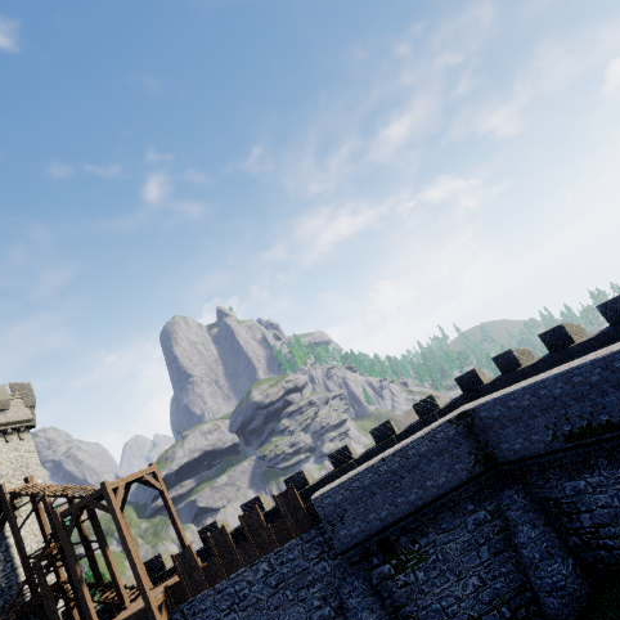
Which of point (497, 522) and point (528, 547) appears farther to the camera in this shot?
point (497, 522)

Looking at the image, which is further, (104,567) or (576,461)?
(104,567)

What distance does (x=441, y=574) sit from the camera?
736 inches

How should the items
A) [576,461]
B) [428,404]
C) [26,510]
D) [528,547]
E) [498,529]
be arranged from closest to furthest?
[576,461], [528,547], [498,529], [428,404], [26,510]

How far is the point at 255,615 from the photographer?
67.4 ft

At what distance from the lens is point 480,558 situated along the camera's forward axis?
1835 cm

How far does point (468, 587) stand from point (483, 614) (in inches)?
44.7

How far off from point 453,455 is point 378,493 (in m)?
3.83

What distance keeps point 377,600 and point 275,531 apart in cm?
543

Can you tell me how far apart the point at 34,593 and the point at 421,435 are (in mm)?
22547

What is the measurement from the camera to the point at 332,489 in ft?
65.1

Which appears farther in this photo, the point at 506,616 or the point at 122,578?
the point at 122,578

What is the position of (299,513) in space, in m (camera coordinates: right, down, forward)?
(-0.37, 9.70, 20.54)

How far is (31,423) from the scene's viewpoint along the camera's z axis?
105 feet

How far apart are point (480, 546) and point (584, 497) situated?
5.15m

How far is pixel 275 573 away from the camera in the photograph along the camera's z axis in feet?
67.4

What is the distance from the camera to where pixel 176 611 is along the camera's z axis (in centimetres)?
2151

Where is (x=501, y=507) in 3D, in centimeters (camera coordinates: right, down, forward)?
(847, 857, 1801)

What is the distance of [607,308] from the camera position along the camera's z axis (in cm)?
1641

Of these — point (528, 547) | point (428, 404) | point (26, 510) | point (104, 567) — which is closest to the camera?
point (528, 547)

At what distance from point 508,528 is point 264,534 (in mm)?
11250

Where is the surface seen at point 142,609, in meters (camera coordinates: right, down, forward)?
(-7.64, 13.81, 20.72)

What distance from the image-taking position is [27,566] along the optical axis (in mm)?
24753
